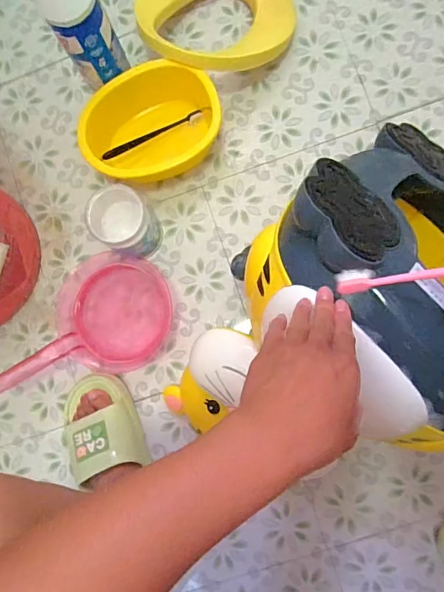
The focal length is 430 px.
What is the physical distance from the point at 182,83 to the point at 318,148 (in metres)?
0.238

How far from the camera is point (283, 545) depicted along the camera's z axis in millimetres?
653

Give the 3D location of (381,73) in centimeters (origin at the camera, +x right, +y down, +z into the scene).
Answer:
(26.3, -36.7, 72.0)

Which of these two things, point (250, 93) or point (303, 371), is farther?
point (250, 93)

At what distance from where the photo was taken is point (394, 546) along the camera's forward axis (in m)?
0.642

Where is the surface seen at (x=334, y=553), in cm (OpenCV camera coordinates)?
(17.2, 39.2, 64.5)

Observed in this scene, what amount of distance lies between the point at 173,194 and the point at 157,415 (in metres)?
0.361

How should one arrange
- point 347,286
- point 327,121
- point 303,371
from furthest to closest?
point 327,121, point 347,286, point 303,371

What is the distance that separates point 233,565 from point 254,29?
85.3 cm

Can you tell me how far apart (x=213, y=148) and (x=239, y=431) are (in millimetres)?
572

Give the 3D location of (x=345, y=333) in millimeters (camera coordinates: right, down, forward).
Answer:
(94, 29, 328)

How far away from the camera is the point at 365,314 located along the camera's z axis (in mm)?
375

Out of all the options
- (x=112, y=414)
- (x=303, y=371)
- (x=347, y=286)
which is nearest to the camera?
(x=303, y=371)

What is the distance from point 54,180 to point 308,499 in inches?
26.12

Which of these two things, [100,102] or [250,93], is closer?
[100,102]

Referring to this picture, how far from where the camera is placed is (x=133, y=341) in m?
0.689

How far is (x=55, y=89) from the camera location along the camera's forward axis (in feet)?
2.466

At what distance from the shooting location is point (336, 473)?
0.661 meters

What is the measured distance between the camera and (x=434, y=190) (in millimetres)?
511

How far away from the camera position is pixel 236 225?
0.700 metres

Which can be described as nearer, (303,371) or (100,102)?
(303,371)

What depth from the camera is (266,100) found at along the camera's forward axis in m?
0.724

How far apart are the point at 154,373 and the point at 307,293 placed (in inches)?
14.96
